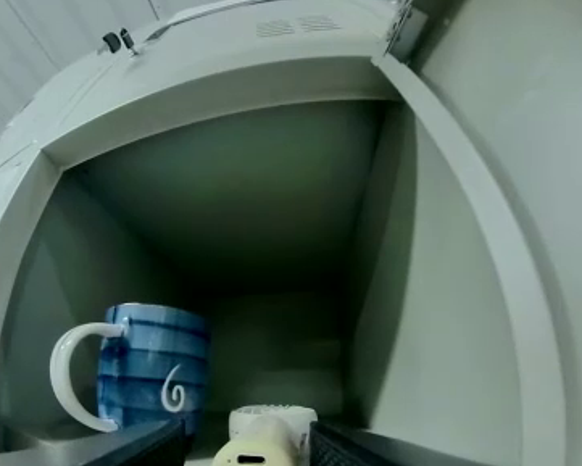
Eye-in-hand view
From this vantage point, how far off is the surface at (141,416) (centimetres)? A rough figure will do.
~9 centimetres.
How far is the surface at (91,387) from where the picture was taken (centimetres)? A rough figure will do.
~15 centimetres.
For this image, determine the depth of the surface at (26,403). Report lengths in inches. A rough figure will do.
~3 inches.
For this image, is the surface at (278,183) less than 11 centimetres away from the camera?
Nope.
